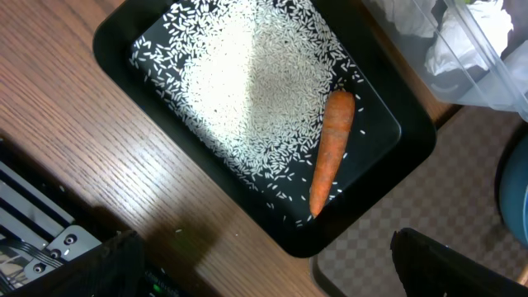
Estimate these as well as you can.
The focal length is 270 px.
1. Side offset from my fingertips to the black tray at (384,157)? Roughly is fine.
Close to 0.13 m to the right.
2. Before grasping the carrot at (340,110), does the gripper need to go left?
Nope
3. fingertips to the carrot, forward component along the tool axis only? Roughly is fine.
Around 0.17 m forward.
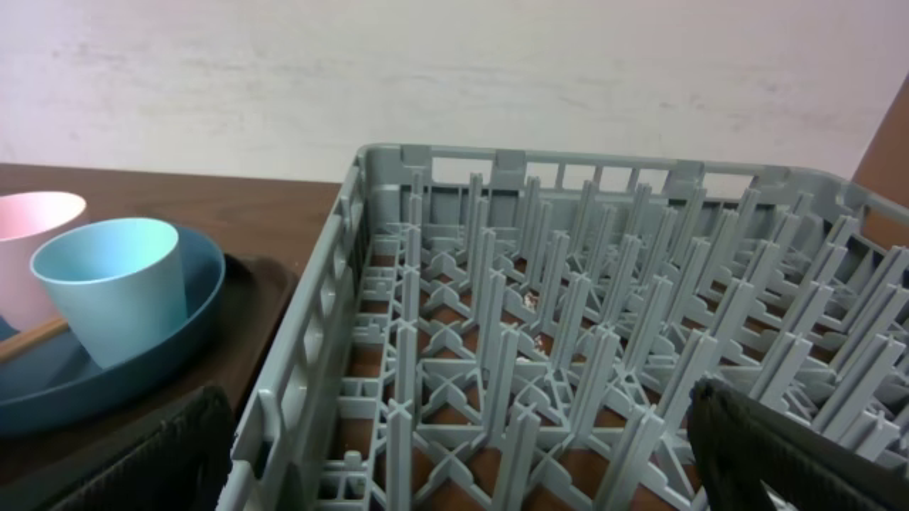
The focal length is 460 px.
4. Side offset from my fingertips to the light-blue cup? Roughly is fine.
Close to 0.18 m to the left.
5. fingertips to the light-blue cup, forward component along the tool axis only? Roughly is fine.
Around 0.16 m forward.
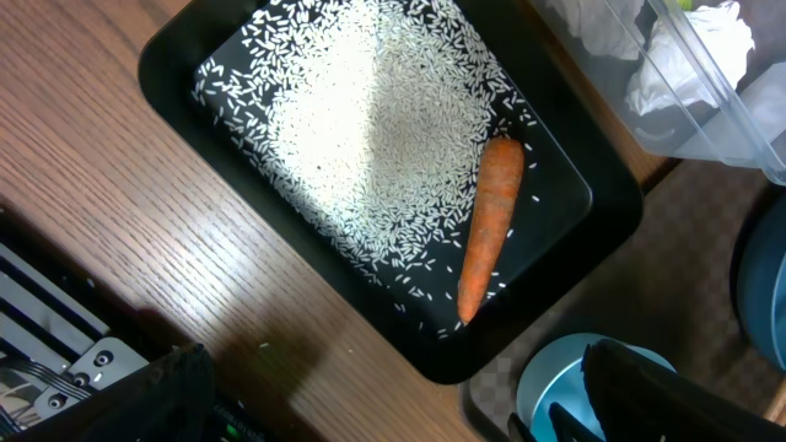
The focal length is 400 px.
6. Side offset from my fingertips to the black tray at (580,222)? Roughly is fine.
Close to 0.14 m to the right.
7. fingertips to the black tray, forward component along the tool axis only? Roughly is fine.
Around 0.19 m forward.
